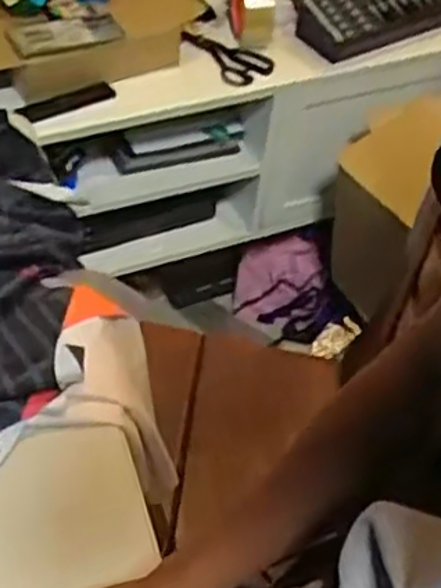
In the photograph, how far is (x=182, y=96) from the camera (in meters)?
1.332

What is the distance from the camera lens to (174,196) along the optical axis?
145.6cm

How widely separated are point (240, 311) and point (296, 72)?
2.051 feet

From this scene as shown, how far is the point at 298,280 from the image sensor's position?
1.799 meters

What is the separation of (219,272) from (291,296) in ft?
0.559

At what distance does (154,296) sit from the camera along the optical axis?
1.794m

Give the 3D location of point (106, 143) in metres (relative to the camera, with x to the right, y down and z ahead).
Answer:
(-0.181, -0.237, 1.309)

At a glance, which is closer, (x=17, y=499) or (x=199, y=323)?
(x=17, y=499)

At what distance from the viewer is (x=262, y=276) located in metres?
1.802

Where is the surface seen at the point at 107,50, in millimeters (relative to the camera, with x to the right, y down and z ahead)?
(-171, -367, 1258)

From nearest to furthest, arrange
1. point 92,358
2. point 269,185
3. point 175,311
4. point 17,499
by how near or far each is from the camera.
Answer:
point 17,499 < point 92,358 < point 269,185 < point 175,311

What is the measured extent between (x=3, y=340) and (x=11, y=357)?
2.0cm

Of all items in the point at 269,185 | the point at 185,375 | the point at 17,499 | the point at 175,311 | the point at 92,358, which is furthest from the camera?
the point at 175,311

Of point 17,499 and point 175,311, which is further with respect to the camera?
point 175,311

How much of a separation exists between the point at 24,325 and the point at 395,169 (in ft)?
2.681

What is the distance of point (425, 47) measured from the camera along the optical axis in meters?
1.501

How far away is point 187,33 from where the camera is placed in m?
1.355

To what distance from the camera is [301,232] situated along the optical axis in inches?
68.66

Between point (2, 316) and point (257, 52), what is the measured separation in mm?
800

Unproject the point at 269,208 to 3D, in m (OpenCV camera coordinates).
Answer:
(0.091, -0.159, 1.566)

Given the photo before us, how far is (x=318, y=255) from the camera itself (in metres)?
1.778

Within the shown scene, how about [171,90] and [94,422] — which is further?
[171,90]

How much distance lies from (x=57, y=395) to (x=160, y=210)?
76.2 cm
